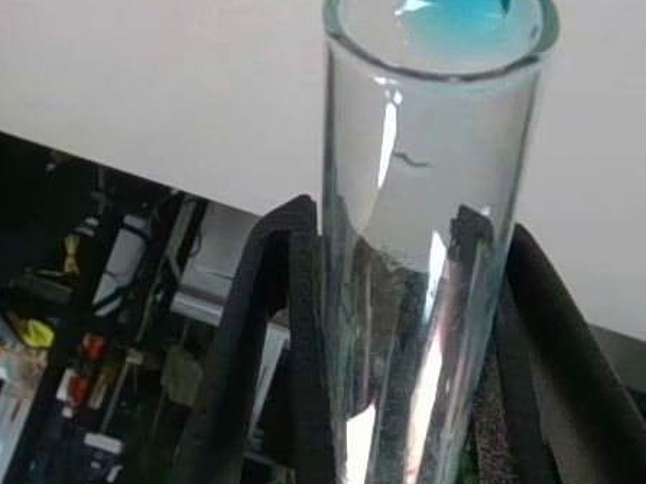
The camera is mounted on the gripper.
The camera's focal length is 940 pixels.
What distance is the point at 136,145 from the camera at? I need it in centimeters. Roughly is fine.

about 45 centimeters

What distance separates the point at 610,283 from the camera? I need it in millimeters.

about 406 millimeters

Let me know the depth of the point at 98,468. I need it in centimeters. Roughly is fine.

about 275 centimeters

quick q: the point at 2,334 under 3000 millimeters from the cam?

yes

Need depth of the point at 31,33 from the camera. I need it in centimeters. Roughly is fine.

about 35 centimeters

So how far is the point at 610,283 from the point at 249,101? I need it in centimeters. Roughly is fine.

about 18 centimeters

